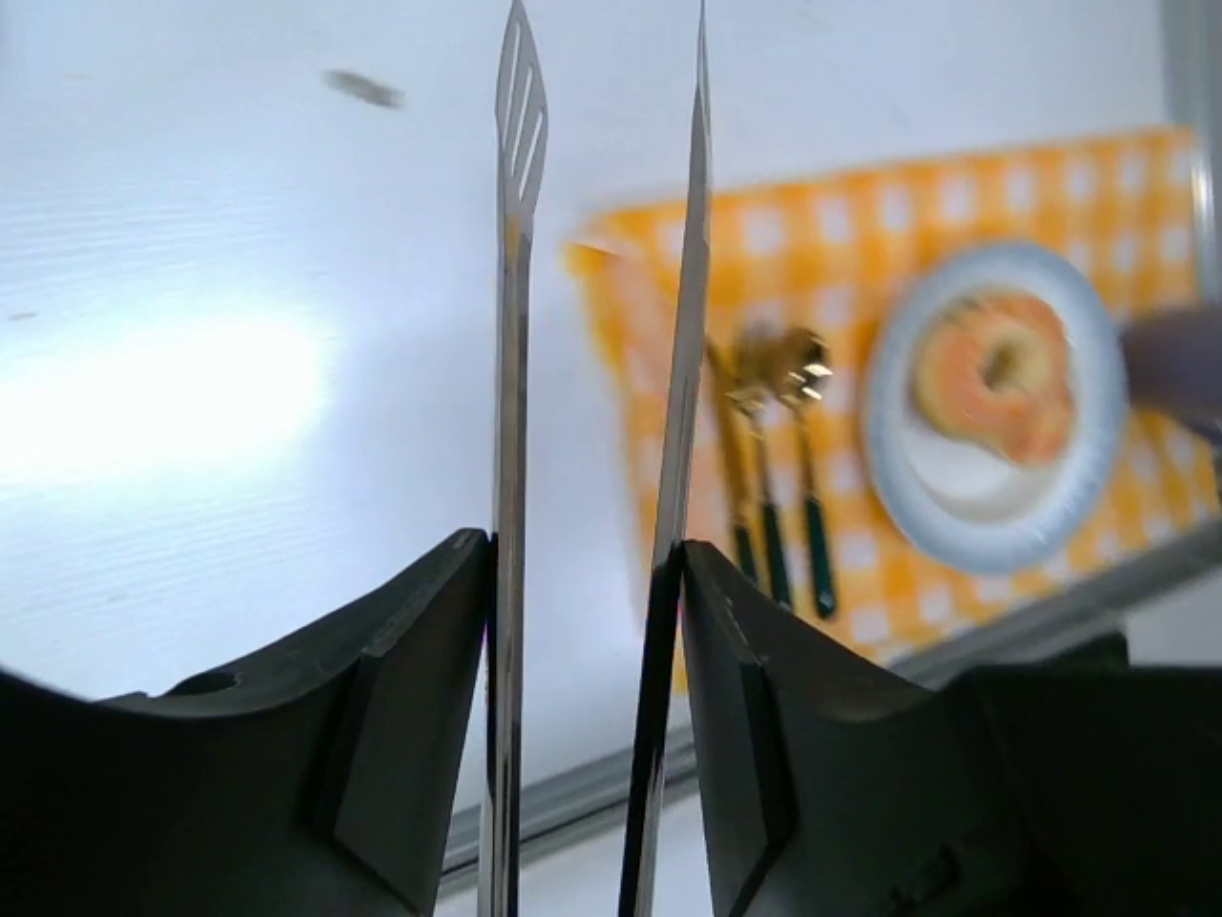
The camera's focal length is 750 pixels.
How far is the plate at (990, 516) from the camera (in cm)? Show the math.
Real size ≈ 20.3 cm
Edge pixels: (995, 245), (995, 574)
Apparent size = 574 − 245 = 329 px
Distance from the camera = focal length × real size / apparent size = 750 × 20.3 / 329 = 46.3 cm
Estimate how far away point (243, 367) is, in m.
0.360
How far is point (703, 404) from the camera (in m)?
0.427
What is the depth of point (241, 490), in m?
0.366
